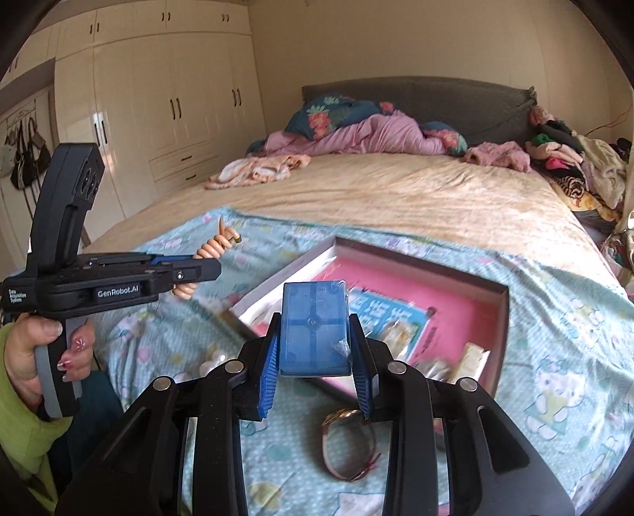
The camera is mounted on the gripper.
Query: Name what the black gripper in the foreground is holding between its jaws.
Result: A small translucent blue plastic box
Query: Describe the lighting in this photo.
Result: Soft, fairly even indoor light
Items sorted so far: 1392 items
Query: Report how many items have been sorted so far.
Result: So far, 1392 items have been sorted.
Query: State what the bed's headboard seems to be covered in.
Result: Dark grey fabric
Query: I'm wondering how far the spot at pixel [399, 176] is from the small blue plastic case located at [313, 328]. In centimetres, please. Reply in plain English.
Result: From the small blue plastic case located at [313, 328] to the spot at pixel [399, 176] it is 91.1 centimetres.
